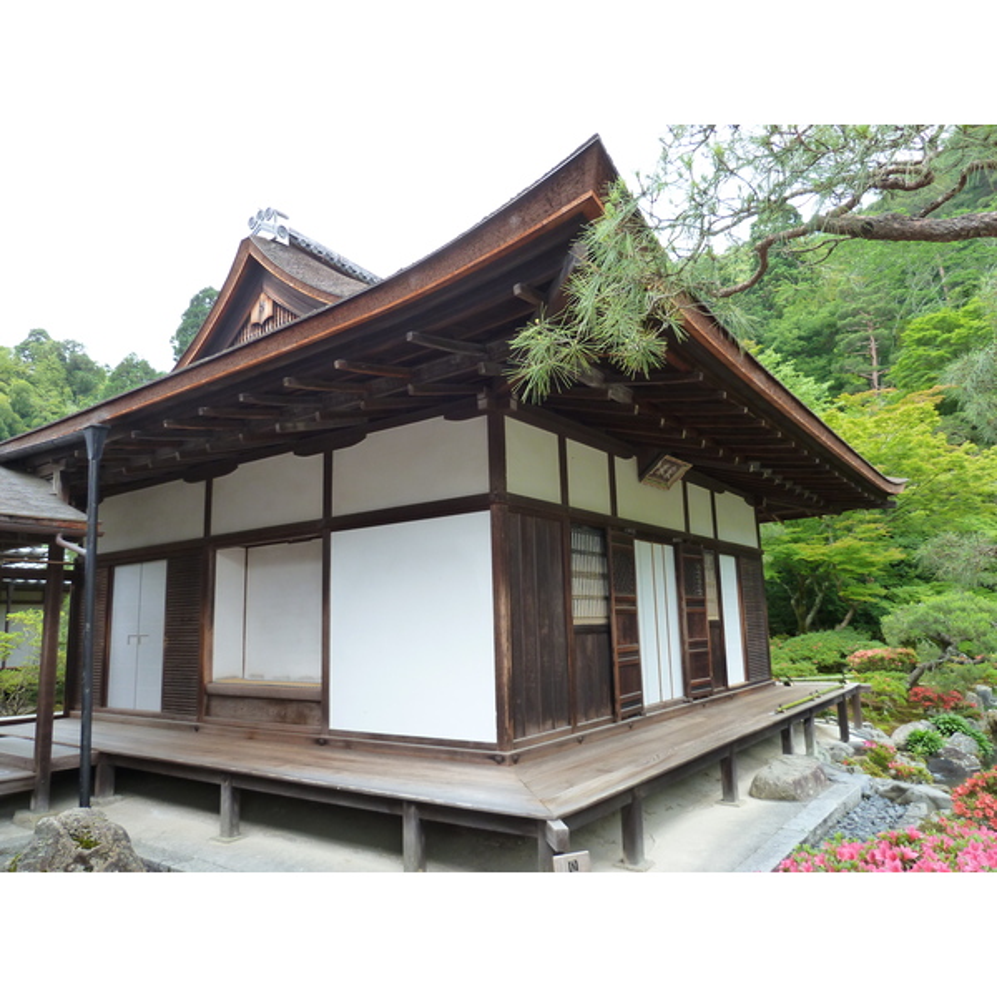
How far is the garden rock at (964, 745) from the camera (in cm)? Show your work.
Opposite edges: (946, 739), (984, 753)
Real size ≈ 44.4 cm
Size in the image = √((984 - 946)² + (753 - 739)²) = 40 px
Focal length ≈ 700 px
Depth = focal length × real size / size in the image = 700 × 44.4 / 40 = 777.0 cm
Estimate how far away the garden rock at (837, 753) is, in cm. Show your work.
Opposite edges: (816, 752), (854, 752)
Real size ≈ 38.4 cm
Size in the image = 854 - 816 = 38 px
Depth = focal length × real size / size in the image = 700 × 38.4 / 38 = 707.4 cm
